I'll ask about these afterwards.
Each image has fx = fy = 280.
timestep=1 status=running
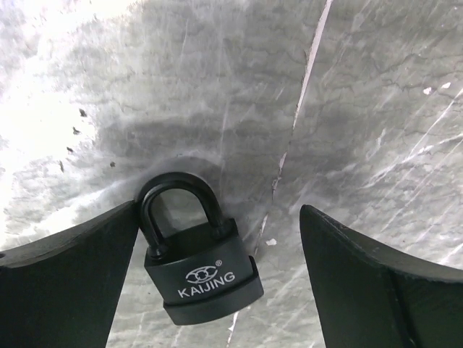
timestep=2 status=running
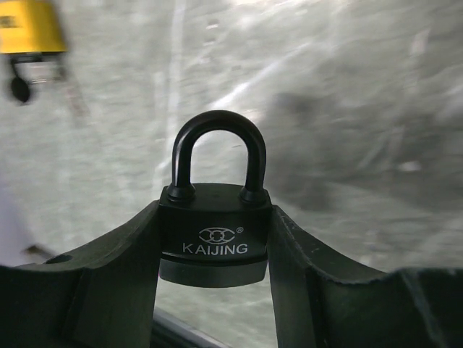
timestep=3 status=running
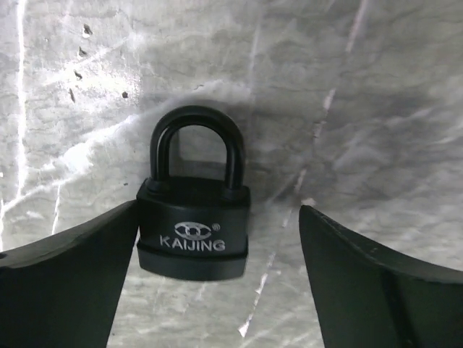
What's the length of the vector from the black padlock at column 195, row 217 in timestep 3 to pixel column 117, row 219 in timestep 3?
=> ~3.3 cm
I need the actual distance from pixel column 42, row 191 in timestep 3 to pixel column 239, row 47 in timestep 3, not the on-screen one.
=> ~13.0 cm
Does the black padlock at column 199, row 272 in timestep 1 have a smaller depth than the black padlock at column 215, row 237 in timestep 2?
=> No
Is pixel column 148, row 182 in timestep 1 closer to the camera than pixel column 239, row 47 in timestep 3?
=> No
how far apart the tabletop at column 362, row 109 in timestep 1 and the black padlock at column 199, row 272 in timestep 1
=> ~12.0 cm
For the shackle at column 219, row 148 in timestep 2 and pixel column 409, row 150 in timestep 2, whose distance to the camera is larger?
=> The shackle at column 219, row 148 in timestep 2
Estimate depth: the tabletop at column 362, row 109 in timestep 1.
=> ~14.8 cm
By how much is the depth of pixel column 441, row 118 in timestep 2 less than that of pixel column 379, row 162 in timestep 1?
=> 4.0 cm
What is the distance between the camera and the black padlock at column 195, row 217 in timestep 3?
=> ~12.8 cm
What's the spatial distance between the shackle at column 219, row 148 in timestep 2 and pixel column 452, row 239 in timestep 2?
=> ~14.3 cm
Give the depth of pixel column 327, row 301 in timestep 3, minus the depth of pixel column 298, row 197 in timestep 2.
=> -7.6 cm
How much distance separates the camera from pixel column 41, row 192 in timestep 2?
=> ~37.8 cm
